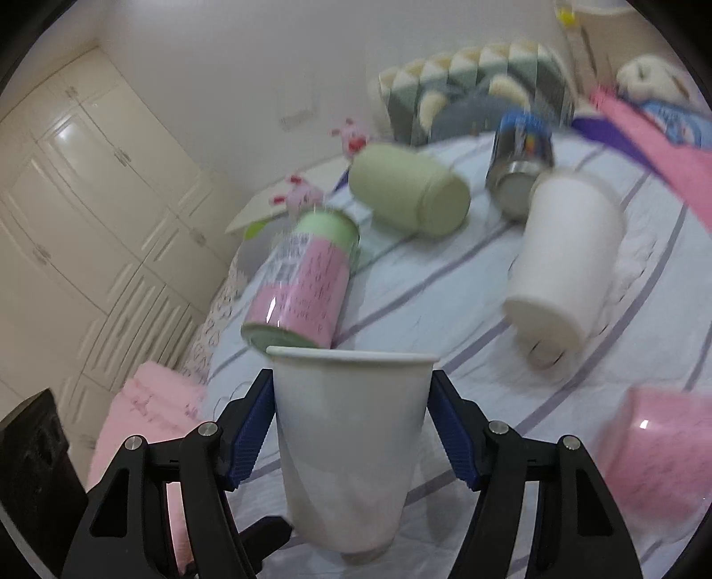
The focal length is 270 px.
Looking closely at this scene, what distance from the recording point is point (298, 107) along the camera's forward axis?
3.364ft

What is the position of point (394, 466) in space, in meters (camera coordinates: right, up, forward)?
(0.016, -0.058, 0.086)

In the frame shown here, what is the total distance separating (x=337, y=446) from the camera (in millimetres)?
83

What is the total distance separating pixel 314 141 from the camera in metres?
1.188

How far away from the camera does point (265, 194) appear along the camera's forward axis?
1471mm

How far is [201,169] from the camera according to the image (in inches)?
60.86

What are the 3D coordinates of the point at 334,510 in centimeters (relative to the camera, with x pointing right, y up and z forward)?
(-0.6, -7.7, 8.2)

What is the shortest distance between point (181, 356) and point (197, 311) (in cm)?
32.3

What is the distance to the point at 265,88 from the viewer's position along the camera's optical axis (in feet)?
3.118

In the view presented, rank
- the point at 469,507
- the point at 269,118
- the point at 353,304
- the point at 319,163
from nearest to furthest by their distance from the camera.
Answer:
the point at 469,507 → the point at 353,304 → the point at 269,118 → the point at 319,163

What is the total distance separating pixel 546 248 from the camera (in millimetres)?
106

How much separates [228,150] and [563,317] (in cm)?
178.2

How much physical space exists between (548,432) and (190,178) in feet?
6.759

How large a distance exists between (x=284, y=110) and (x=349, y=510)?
56.84 inches

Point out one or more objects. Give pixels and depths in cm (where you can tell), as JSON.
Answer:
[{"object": "white paper cup", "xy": [352, 446], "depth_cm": 8.2}, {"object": "pink box", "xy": [663, 454]}]

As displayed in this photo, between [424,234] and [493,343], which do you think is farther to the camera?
[424,234]

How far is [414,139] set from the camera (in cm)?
77.1

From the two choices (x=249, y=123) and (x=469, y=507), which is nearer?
(x=469, y=507)
